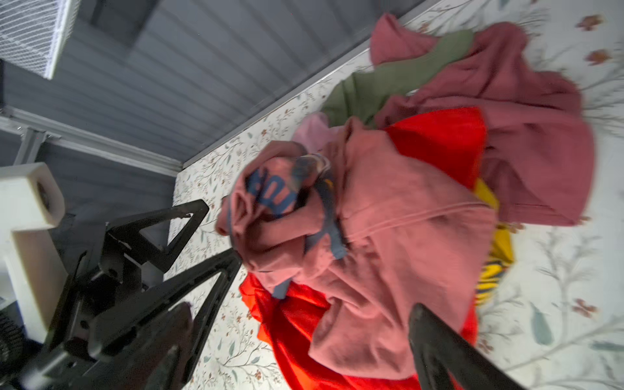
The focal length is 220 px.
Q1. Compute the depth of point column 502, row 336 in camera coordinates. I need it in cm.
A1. About 22.2 centimeters.

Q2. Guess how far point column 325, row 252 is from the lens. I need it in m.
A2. About 0.245 meters.

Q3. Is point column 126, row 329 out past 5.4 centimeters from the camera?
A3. Yes.

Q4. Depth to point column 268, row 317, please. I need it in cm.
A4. About 29.0 centimeters.

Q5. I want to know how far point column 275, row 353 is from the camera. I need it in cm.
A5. About 25.4 centimeters.

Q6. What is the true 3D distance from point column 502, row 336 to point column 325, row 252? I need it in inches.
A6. About 7.7 inches.

